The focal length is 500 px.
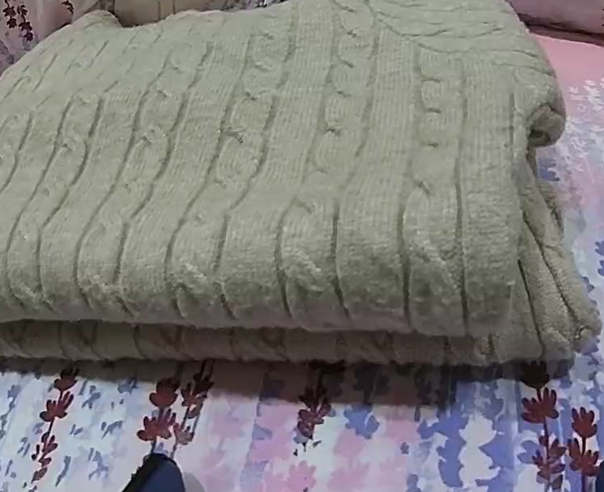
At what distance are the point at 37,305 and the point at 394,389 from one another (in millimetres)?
98

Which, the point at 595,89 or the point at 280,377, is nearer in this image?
the point at 280,377

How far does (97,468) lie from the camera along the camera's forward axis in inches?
4.33

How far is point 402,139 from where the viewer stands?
0.386ft

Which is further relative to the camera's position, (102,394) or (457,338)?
(102,394)

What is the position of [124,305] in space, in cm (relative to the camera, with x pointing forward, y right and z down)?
(11.7, -4.4, 1.3)

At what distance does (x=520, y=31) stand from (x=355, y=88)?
63mm

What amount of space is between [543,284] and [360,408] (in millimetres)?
52

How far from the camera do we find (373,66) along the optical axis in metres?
0.143

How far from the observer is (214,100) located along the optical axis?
14.3 cm

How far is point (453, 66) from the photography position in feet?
0.442

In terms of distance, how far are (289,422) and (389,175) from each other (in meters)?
0.062

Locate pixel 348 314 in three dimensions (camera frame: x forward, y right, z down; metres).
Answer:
(0.104, 0.010, 0.014)

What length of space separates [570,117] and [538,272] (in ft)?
0.434

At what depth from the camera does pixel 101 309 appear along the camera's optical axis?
0.119 m

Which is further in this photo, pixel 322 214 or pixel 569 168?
pixel 569 168

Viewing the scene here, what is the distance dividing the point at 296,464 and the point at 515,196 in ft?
0.252

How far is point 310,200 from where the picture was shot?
4.40 inches

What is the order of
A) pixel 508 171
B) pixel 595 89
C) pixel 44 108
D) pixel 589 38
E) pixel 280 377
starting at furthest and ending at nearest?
1. pixel 589 38
2. pixel 595 89
3. pixel 44 108
4. pixel 280 377
5. pixel 508 171

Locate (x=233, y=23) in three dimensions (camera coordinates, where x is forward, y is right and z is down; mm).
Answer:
(177, -28, -85)

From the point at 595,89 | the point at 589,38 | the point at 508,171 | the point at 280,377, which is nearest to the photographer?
the point at 508,171

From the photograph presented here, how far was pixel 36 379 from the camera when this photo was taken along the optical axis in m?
0.135

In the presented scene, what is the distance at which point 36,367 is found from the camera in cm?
13.9
